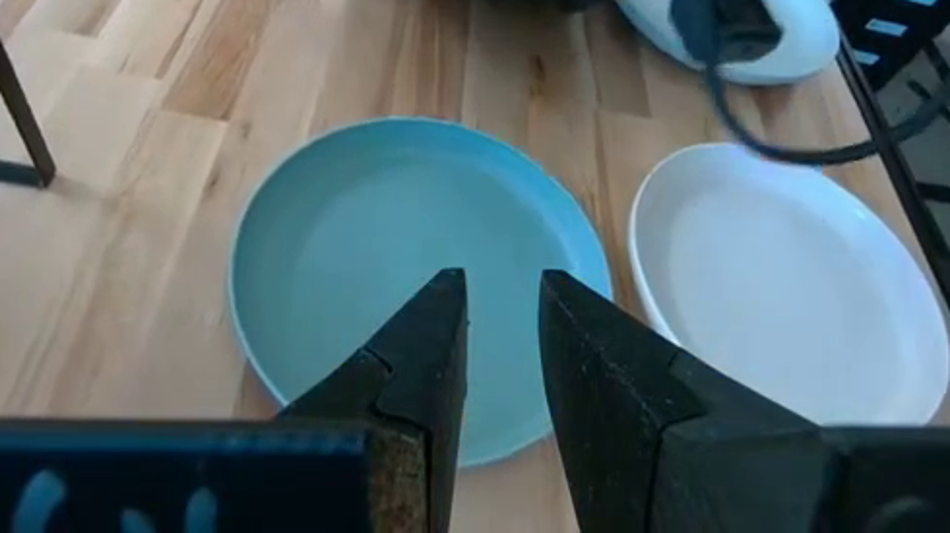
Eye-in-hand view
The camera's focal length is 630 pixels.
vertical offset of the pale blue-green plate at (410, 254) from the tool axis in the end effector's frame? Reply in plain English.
The TCP, moving up or down in the gripper frame to center on the pale blue-green plate at (410, 254), needs to go 3.5 in down.
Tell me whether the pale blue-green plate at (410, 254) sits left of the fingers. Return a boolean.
True
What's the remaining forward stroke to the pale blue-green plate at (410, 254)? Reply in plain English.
Moving straight along its axis, the tool tip reaches the level of the pale blue-green plate at (410, 254) after 7.9 in.
